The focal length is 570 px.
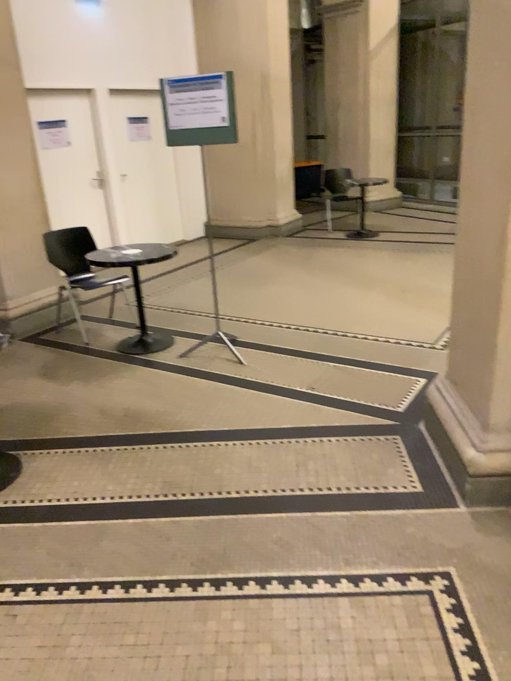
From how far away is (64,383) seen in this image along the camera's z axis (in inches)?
147

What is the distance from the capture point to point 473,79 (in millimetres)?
2242

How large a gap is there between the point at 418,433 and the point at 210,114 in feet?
7.39

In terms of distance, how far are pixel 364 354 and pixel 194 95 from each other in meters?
2.01

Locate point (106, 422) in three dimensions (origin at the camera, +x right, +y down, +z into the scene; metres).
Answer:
(-0.83, 0.51, 3.19)

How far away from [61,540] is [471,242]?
211cm

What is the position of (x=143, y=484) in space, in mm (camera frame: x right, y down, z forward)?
(-513, 701, 2621)

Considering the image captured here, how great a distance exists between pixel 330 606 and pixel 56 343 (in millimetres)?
3234

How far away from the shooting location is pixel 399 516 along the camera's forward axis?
2.29 m

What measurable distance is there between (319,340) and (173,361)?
3.55 ft

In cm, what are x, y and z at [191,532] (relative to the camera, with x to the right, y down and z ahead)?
(-25, 80, 227)

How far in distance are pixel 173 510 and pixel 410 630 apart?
3.50 ft

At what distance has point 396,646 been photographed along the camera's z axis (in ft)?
5.66

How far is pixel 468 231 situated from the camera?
2.44 metres

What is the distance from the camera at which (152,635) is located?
1.81 m

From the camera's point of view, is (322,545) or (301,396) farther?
(301,396)

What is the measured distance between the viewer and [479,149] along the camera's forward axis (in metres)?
2.30

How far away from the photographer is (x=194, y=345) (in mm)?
4203

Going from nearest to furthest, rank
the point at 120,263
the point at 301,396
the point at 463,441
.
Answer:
1. the point at 463,441
2. the point at 301,396
3. the point at 120,263

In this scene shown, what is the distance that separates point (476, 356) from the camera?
7.97 ft

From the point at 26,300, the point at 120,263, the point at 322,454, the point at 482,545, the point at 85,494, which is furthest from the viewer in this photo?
the point at 26,300

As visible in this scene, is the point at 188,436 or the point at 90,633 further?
the point at 188,436

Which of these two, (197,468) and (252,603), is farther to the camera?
(197,468)
